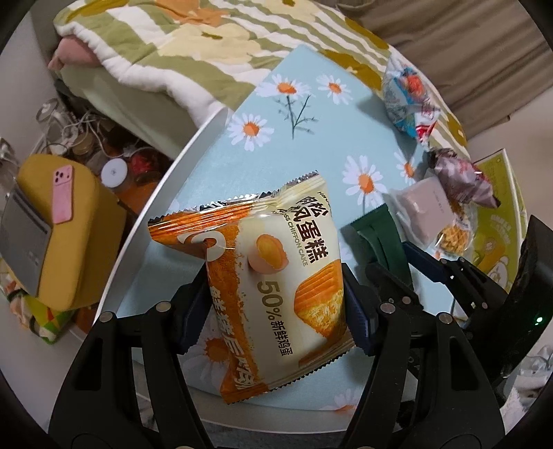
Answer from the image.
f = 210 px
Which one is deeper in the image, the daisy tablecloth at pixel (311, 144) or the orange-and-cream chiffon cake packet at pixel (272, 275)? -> The daisy tablecloth.
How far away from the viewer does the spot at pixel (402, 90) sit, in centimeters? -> 18.7 cm.
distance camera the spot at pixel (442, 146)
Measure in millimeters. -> 680 mm.
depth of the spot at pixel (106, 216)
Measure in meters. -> 0.470 m.
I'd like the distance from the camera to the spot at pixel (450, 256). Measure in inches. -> 9.5 in.
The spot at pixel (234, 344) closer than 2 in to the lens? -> No.
